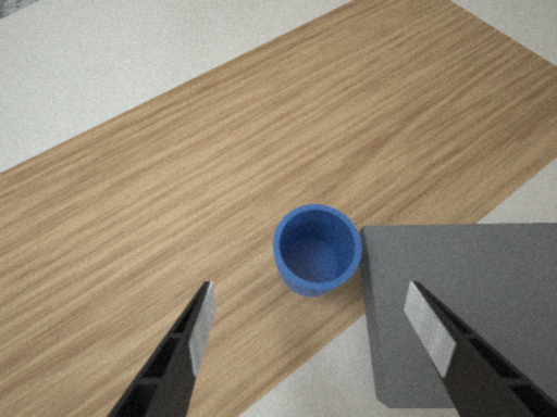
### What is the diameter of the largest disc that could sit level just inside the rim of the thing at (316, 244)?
1.5 inches

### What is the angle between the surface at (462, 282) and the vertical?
90°

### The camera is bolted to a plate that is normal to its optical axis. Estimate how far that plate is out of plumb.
66°

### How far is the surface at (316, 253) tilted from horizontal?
0°

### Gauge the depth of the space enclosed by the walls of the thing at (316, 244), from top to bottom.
1.8 inches

